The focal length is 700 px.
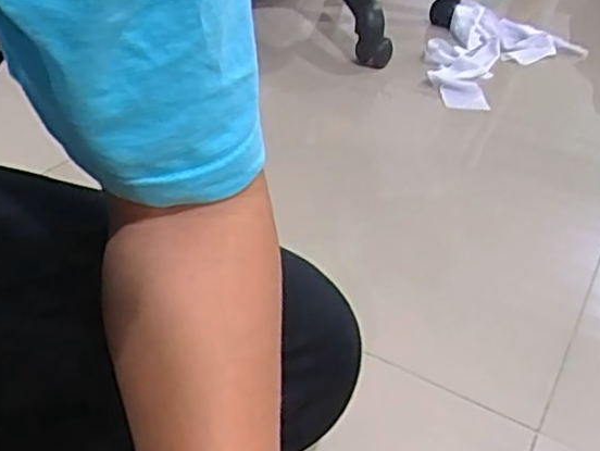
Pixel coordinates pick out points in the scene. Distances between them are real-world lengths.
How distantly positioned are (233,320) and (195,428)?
0.175ft

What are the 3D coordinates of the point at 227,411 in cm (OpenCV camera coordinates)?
(-3.4, 8.8, 32.9)

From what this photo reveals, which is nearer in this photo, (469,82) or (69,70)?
(69,70)

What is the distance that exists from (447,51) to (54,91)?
36.96 inches

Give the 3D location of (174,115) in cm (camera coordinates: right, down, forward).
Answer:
(-5.6, -4.9, 30.9)

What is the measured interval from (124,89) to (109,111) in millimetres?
12

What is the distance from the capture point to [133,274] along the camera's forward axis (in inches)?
13.55

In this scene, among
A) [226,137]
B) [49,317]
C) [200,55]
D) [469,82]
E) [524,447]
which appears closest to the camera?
[200,55]

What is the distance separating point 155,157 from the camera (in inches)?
12.59

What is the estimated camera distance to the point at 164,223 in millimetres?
349

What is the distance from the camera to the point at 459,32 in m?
1.189

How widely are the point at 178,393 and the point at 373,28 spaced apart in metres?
0.852

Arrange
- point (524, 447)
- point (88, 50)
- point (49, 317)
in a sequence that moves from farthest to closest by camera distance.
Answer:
point (524, 447), point (49, 317), point (88, 50)

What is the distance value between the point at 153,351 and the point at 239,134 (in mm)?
113

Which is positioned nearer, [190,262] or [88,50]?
[88,50]

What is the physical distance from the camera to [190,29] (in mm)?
293

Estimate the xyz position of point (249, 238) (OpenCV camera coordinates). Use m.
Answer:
(-0.025, 0.007, 0.350)

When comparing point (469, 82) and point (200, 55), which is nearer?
point (200, 55)

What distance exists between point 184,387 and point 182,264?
0.191 ft

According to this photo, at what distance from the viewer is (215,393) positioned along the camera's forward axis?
0.329 meters

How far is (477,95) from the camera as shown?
40.15 inches

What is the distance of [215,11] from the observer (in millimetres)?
298

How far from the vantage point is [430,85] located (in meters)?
1.067
